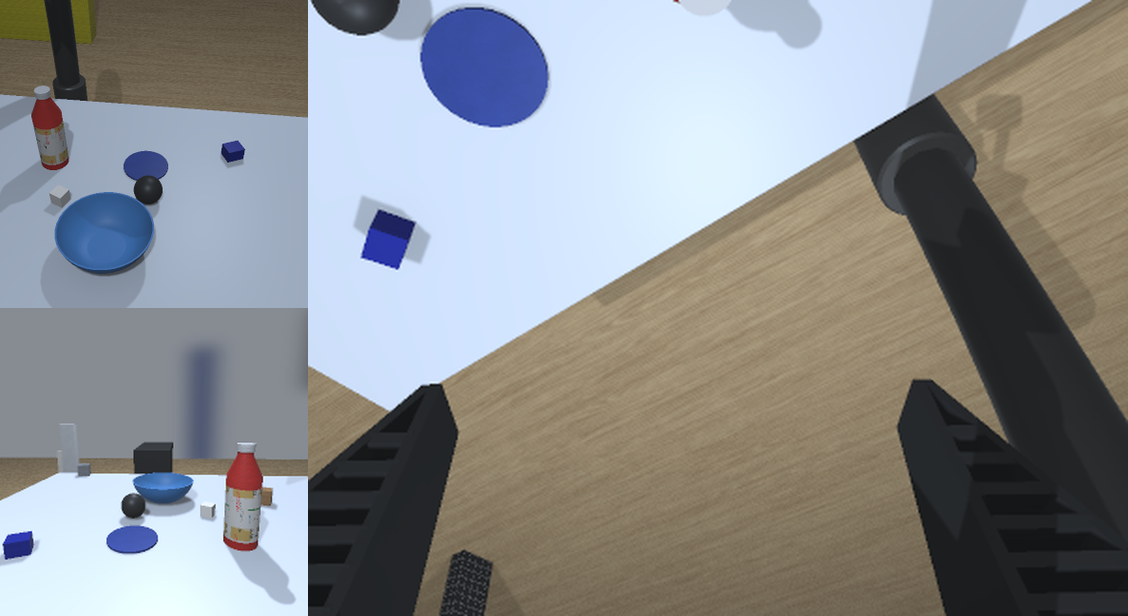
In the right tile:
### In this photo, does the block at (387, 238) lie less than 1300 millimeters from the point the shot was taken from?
yes

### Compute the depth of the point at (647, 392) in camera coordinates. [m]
around 1.91 meters

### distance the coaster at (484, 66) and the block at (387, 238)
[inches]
around 7 inches

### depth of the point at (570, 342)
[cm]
around 173 centimeters

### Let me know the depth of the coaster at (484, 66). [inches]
around 20 inches

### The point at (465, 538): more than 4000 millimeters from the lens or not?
no

